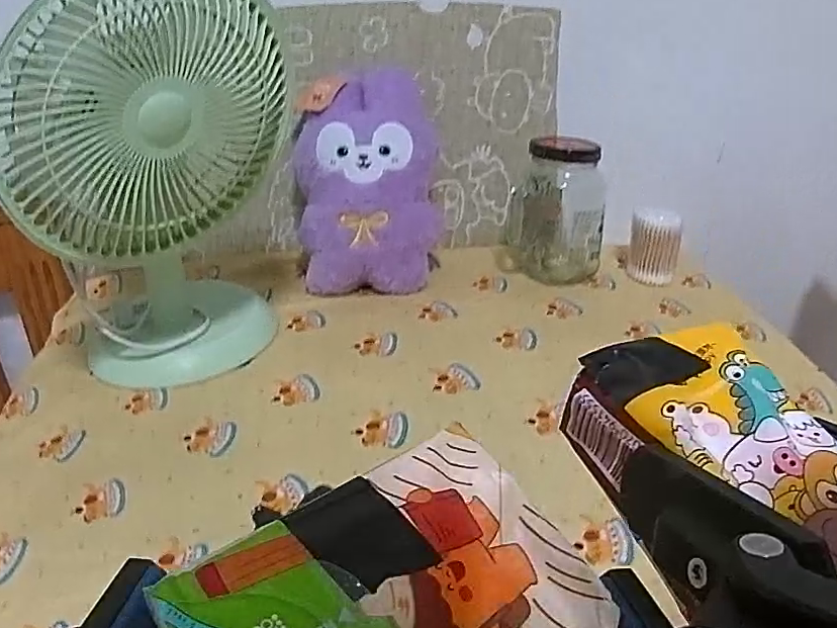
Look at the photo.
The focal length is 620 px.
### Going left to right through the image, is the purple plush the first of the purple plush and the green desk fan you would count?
no

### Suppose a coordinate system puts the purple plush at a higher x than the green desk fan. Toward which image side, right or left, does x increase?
right

